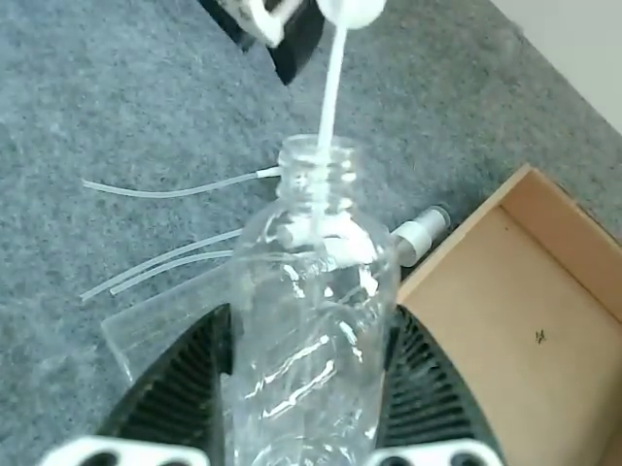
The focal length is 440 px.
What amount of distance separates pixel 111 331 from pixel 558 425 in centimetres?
24.1

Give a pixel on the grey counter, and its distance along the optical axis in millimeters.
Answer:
[88, 96], 254 millimeters

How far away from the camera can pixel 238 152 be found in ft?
0.870

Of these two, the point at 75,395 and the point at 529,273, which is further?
the point at 529,273

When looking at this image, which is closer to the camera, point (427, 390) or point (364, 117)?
point (427, 390)

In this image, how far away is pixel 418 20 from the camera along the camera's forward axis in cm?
36.8

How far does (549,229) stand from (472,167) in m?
0.067

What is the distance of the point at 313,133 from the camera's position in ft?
0.942

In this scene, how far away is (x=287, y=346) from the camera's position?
0.396 ft

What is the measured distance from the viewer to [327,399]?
0.124 m

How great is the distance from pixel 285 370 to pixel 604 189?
32.7 cm

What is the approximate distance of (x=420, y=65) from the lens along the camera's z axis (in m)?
0.345

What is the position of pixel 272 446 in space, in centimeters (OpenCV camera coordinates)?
(-1.4, 6.2, 12.8)

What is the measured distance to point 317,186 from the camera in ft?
0.374

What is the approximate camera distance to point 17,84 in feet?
0.803

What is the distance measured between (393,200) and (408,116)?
76mm

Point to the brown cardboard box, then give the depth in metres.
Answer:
[525,302], 0.274 metres

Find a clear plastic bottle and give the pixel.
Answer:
[311, 330]

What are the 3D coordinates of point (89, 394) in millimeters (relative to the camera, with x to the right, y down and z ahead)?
(-101, 70, 192)

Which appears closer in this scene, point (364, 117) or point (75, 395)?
point (75, 395)
